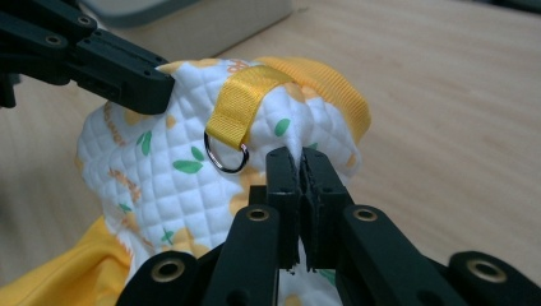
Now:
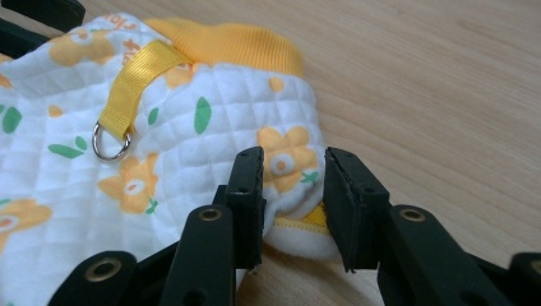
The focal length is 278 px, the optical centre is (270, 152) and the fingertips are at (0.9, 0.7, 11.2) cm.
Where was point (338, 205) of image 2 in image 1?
[417, 277]
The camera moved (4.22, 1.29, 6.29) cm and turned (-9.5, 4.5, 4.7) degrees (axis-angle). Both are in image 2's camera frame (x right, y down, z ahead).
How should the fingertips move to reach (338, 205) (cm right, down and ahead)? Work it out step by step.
In image 1: (417, 277)
Lens distortion: small
With the camera's turn undone = (417, 277) rotated by (9.5, -4.5, -4.7) degrees = (390, 211)
Disparity in x = 390 - 338 = 52 px
Pixels from centre = 390 - 270 = 120 px
Depth = (focal length × move right - pixels from centre × move ahead) / disparity = (278 × 4.22 - 120 × 6.29) / 52 = (1173.16 - 754.8) / 52 = 418.36 / 52 = 8.0 cm
Right of the camera = (x - centre x) × depth / focal length = (338 - 270) × 8.0 / 278 = 2.0 cm
Down from the camera = (y - centre y) × depth / focal length = (205 - 152) × 8.0 / 278 = 1.5 cm
Offset = (right, down, depth) - fingertips = (2.0, 1.5, 8.0) - (0.9, 0.7, 11.2) = (1.1, 0.8, -3.2) cm
Would closing now pinch that exact spot? maybe
